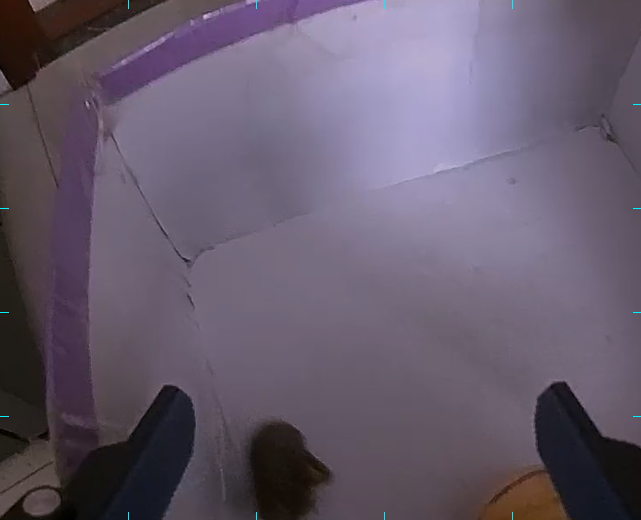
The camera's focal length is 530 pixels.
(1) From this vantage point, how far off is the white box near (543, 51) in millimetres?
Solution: 211 mm.
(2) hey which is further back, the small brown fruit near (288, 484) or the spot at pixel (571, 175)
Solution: The spot at pixel (571, 175).
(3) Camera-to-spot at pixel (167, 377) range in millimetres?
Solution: 170 mm.
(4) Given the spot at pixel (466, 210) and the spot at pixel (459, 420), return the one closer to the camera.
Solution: The spot at pixel (459, 420).
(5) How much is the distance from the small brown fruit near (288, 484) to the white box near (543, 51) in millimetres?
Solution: 213 mm.
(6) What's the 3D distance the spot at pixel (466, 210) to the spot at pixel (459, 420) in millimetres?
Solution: 100 mm.
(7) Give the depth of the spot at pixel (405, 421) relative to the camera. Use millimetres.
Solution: 206 mm.
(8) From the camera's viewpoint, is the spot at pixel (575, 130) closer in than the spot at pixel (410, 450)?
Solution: No.
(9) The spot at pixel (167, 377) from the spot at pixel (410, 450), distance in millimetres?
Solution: 98 mm.
